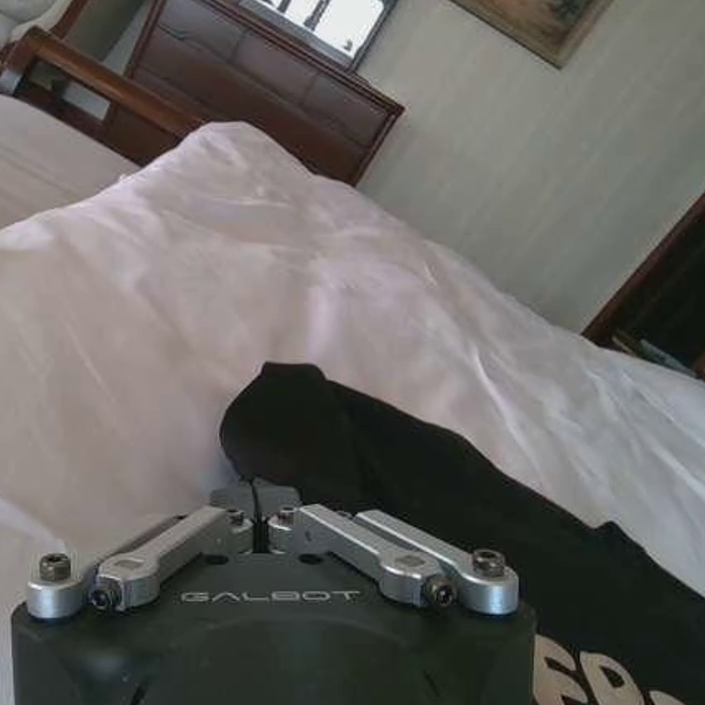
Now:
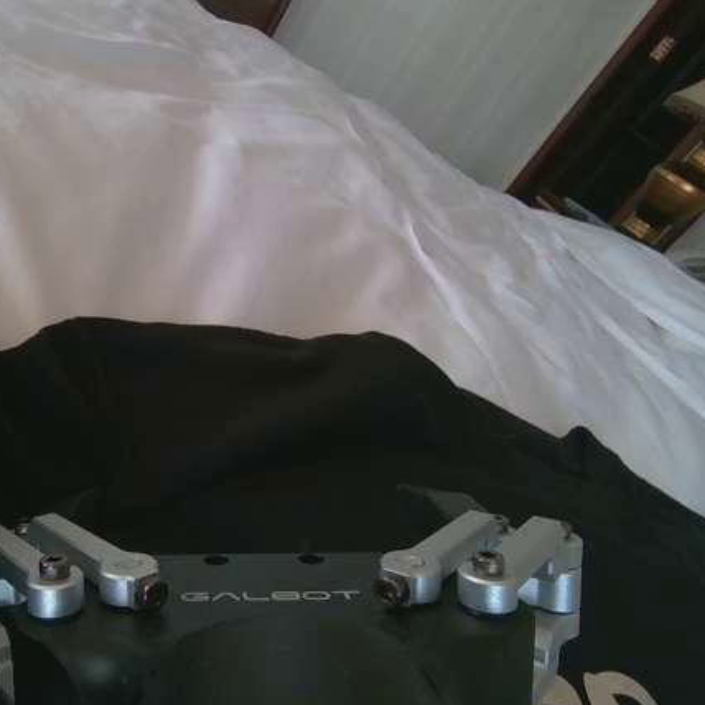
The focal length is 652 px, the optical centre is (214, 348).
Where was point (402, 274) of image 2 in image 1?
[467, 393]
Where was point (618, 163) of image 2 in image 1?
[701, 309]
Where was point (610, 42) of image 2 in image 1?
[686, 195]
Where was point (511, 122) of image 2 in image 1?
[588, 265]
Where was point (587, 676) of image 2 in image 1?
[582, 653]
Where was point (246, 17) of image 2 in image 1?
[335, 170]
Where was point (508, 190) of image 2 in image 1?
[584, 330]
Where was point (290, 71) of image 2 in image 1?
[377, 222]
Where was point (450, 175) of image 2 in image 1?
[519, 314]
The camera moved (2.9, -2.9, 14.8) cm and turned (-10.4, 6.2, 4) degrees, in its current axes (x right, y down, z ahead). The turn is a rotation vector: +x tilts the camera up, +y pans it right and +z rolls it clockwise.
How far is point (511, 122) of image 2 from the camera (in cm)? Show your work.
Same point in image 1: (588, 265)
Lens distortion: small
With the camera's turn undone = (588, 265) rotated by (10.4, -6.2, -4) degrees = (502, 125)
Shift in x = 502 − 511 = -9 px, too small to triangulate
Estimated depth ≈ 308.4 cm
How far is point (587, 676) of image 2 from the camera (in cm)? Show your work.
Same point in image 1: (582, 653)
Lens distortion: small
With the camera's turn undone = (582, 653) rotated by (10.4, -6.2, -4) degrees = (490, 487)
Shift in y = 487 − 676 = -189 px
Pixels from centre = 487 − 348 = 139 px
Depth = (focal length × move down − pixels from centre × move ahead) / shift = (652 × (-2.9) − 139 × 14.8) / (-189) = (-1890.8 − 2057.2) / (-189) = -3948 / (-189) = 20.9 cm
